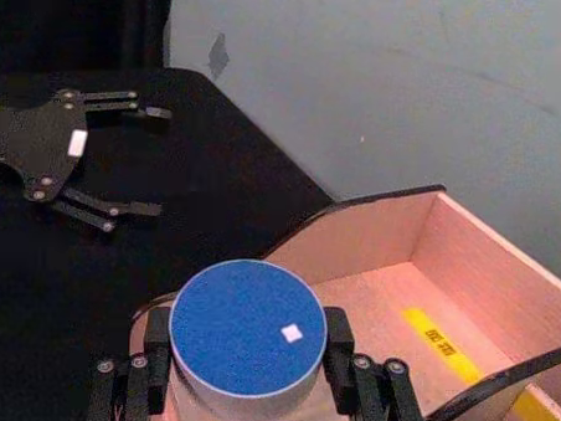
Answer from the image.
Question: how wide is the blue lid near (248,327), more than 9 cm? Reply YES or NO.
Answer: NO

